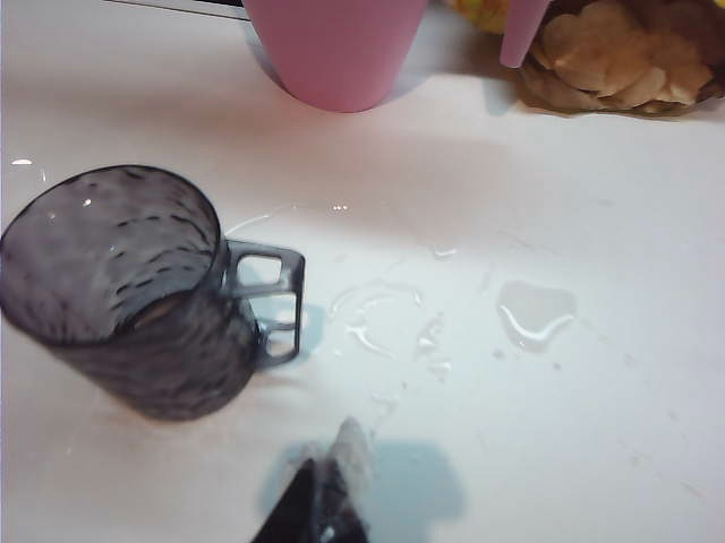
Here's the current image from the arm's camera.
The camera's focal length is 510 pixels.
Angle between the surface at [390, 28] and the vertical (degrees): 12
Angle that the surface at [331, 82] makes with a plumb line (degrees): 8
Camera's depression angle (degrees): 59
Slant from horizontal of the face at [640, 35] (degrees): 39
